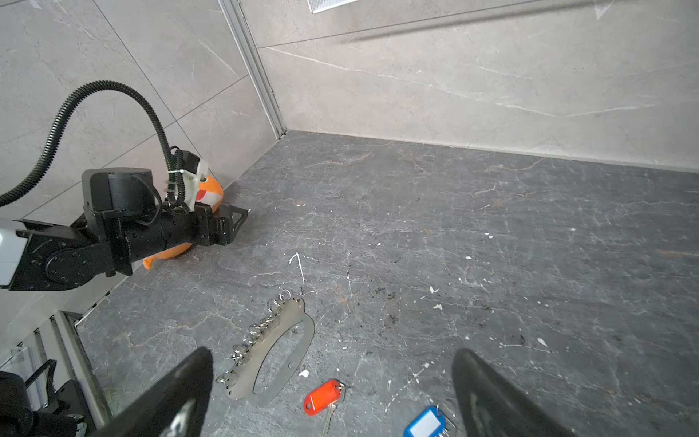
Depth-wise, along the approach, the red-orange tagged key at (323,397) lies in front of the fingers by 11 cm.
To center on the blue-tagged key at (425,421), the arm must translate right.
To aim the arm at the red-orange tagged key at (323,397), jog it 1 cm left and 23 cm down.
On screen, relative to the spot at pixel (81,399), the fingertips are higher.
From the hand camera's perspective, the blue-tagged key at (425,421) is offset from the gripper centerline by 21 cm down.
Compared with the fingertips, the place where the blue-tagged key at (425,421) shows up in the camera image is lower.
